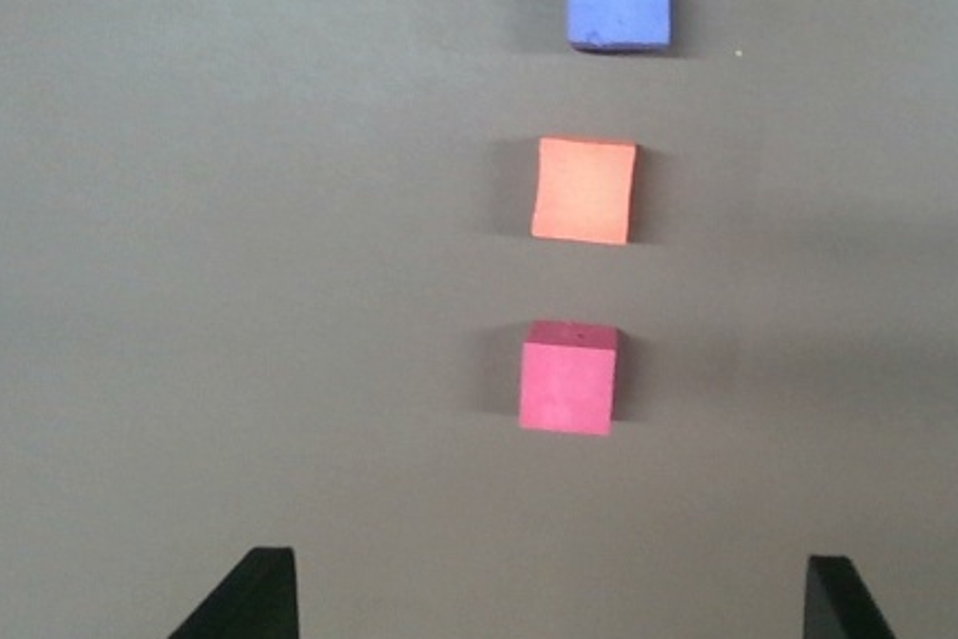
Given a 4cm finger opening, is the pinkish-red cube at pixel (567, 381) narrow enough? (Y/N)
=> N
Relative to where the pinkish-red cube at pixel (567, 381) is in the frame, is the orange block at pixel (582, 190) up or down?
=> up
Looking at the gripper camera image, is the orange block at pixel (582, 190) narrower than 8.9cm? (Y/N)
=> Y
